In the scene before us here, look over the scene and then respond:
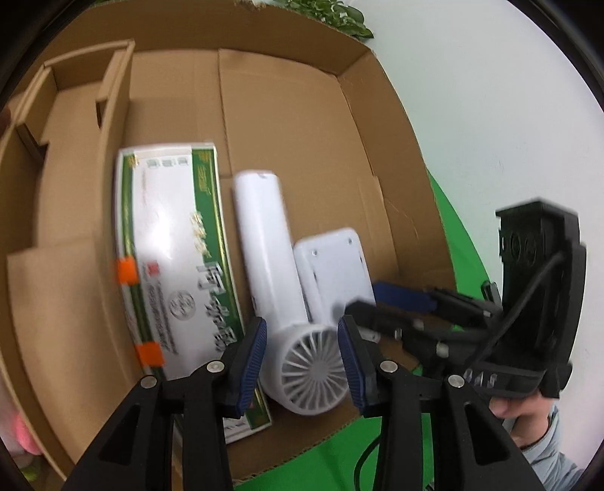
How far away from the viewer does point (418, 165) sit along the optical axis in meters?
0.198

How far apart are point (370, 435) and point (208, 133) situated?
32.1 cm

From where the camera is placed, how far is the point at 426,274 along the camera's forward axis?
21.9 centimetres

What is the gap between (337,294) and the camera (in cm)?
17.8

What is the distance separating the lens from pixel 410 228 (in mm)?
225

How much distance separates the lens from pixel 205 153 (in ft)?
0.425

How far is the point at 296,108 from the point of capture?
203mm

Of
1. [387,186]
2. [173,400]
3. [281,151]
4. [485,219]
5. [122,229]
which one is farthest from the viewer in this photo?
[485,219]

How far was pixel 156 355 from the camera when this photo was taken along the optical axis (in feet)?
0.324

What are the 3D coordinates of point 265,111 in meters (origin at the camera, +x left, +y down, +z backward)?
(0.034, -0.139, -0.183)

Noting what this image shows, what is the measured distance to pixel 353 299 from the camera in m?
0.185

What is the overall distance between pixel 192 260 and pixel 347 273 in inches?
4.72

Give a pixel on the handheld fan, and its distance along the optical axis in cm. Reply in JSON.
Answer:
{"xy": [279, 287], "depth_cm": 14.3}

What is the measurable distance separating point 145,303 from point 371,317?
5.85 inches

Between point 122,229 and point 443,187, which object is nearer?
point 122,229

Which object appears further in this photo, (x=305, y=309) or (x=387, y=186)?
(x=387, y=186)

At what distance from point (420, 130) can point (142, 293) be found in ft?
2.476

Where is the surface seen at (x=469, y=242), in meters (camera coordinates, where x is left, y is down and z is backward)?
(-0.465, -0.051, -0.528)
